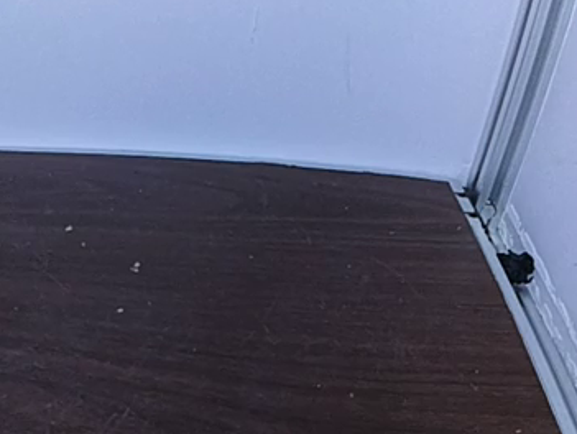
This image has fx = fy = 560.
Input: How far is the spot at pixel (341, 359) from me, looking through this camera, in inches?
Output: 10.5 in or so.
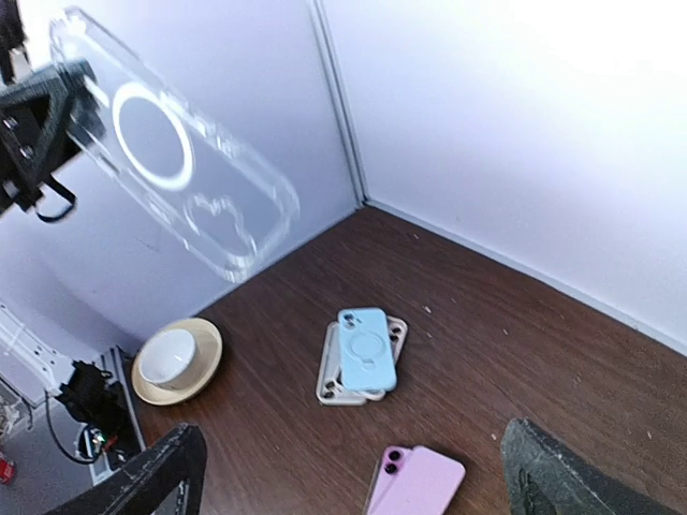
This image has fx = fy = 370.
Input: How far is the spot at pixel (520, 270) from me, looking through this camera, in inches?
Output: 24.7 in or so.
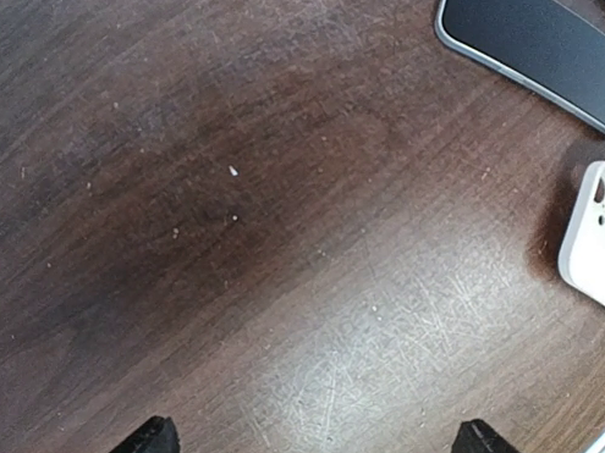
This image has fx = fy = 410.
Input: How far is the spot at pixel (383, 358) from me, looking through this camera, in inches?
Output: 7.7 in or so.
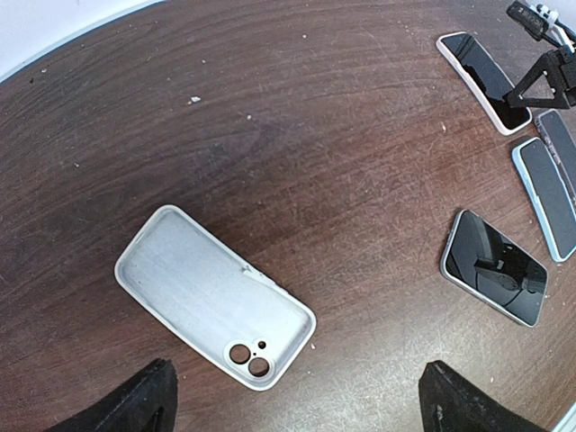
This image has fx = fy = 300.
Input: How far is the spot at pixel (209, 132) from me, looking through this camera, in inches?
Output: 9.7 in or so.
